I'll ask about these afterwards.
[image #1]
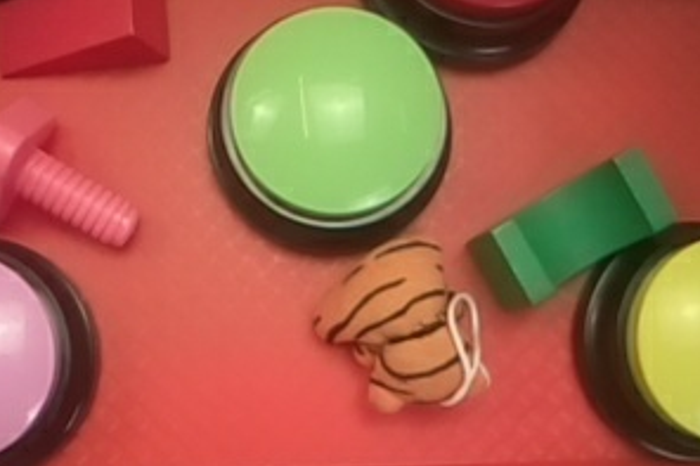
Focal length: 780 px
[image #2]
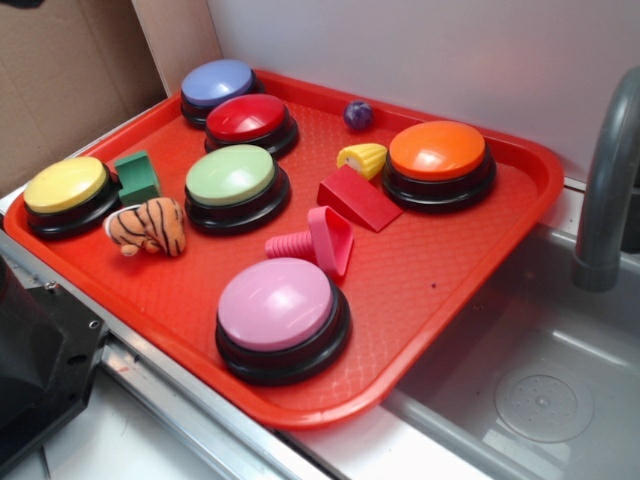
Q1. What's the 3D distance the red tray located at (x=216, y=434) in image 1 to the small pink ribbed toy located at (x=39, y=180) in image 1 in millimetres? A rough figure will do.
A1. approximately 107 millimetres

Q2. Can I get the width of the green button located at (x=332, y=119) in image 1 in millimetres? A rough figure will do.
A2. approximately 77 millimetres

